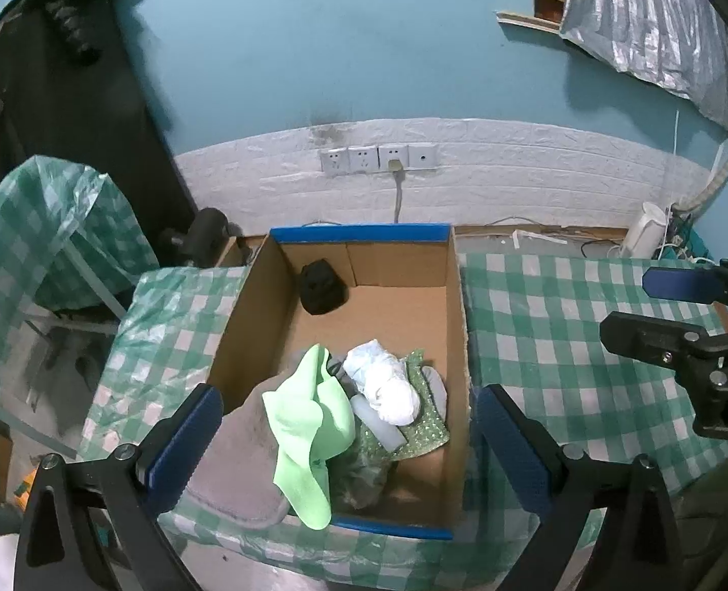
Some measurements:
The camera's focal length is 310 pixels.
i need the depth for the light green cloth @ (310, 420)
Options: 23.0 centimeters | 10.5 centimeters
23.0 centimeters
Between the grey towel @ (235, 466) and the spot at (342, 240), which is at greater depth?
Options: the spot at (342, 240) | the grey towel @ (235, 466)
the spot at (342, 240)
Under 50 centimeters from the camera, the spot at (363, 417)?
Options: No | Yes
Yes
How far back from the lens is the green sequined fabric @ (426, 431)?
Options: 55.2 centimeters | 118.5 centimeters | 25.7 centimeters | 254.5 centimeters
25.7 centimeters
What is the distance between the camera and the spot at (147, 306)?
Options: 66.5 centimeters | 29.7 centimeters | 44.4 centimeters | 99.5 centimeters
44.4 centimeters
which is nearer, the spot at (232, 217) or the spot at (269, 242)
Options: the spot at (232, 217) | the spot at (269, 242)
the spot at (269, 242)
